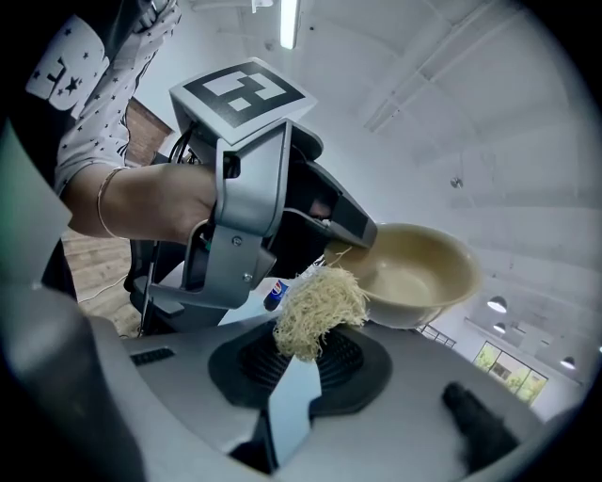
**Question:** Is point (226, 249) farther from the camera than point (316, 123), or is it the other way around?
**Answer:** point (316, 123)

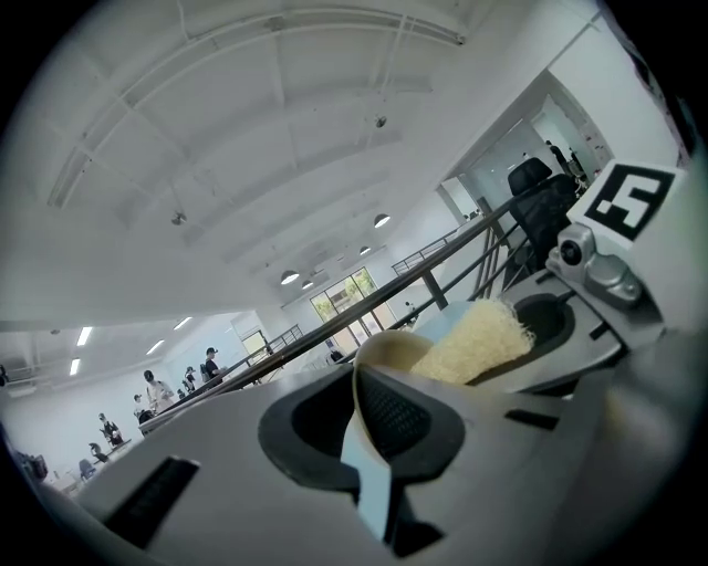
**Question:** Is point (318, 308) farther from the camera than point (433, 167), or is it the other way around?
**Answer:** point (318, 308)

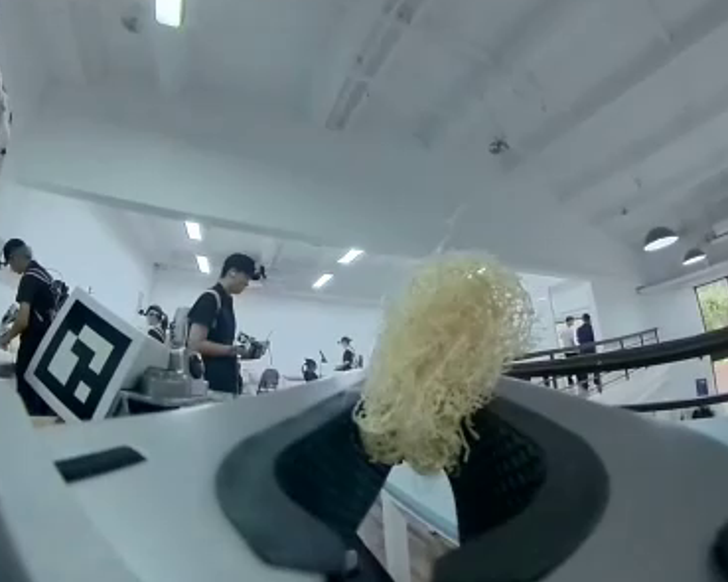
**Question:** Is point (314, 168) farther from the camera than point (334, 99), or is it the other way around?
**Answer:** point (314, 168)

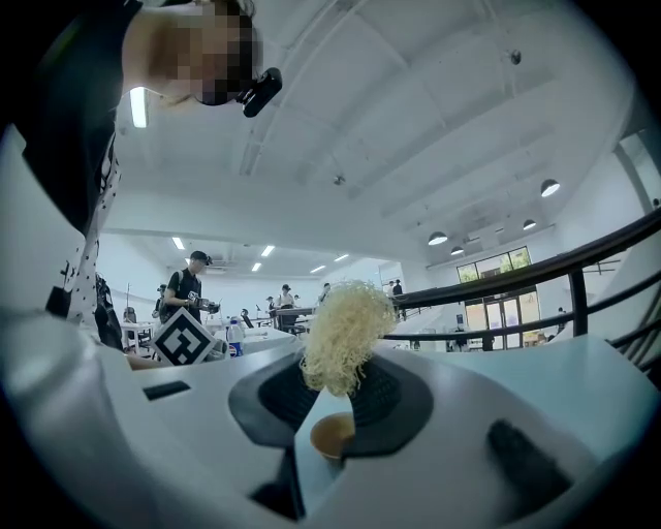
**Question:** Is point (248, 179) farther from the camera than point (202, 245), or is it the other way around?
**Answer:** point (202, 245)

